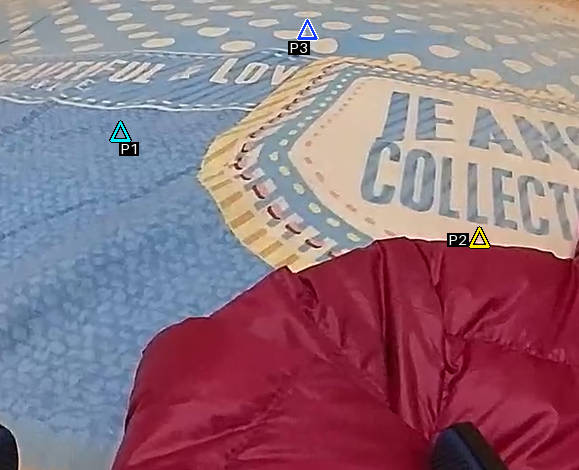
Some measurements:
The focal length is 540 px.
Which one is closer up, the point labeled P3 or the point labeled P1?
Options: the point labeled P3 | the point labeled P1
the point labeled P1

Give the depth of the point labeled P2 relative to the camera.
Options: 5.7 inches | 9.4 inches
9.4 inches

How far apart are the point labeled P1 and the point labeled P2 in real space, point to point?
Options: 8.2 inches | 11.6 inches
8.2 inches

